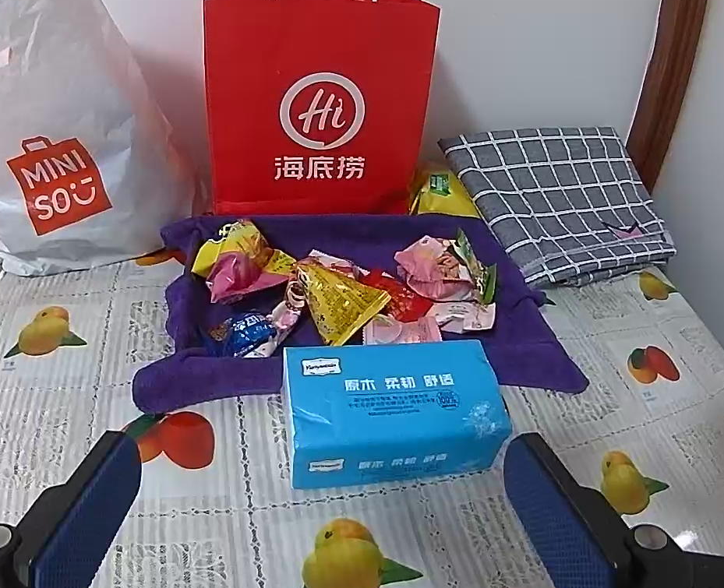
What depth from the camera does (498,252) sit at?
52.2 cm

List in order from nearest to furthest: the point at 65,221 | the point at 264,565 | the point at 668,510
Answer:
the point at 264,565
the point at 668,510
the point at 65,221

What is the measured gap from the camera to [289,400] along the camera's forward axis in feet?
1.03

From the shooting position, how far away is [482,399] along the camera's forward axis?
32.7cm

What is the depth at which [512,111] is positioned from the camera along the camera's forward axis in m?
0.65

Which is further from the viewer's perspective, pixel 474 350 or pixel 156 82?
pixel 156 82

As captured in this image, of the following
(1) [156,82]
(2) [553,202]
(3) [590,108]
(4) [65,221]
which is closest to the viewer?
(4) [65,221]

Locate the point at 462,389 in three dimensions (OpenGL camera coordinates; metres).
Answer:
(0.072, -0.067, -0.330)

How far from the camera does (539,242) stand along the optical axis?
533mm

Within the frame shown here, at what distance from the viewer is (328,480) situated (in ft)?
1.03

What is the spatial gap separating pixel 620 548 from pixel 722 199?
30.44 inches

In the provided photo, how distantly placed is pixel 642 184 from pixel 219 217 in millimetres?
657

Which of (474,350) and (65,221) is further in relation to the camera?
(65,221)

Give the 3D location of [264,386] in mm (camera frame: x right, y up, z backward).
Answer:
(-77, -74, -371)

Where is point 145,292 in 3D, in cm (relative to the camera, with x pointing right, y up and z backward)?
(-21.6, 0.2, -44.5)

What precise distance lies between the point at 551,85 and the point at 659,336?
0.39m

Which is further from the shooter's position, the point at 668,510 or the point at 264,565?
the point at 668,510

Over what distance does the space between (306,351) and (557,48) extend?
22.79 inches

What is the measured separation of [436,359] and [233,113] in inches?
11.71

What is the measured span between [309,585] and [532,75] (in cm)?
67.8

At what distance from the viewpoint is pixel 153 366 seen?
0.34 m

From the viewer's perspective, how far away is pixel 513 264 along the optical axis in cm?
50.1

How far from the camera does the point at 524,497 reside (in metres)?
0.10
